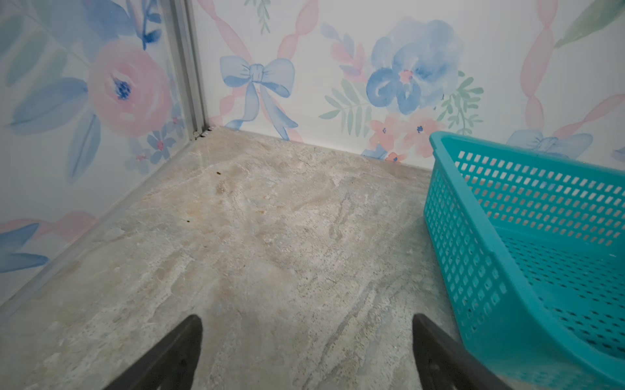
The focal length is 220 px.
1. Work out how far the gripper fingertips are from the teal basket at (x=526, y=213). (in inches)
14.8 in
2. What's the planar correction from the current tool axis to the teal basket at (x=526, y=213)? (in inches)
right: 12.2 in; down: 2.7 in
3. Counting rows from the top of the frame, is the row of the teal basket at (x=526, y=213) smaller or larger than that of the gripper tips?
smaller
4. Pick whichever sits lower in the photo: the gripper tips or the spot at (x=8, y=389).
the spot at (x=8, y=389)
